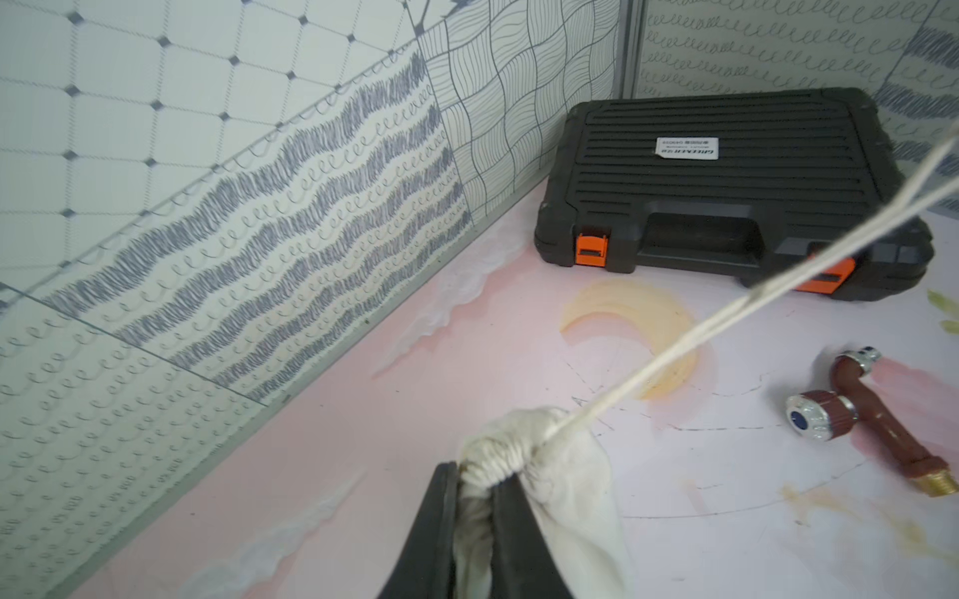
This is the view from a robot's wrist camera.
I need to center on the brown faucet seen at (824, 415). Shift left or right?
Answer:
Right
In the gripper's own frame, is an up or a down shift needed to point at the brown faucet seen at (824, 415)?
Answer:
Down
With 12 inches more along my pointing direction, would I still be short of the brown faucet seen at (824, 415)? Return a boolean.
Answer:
False
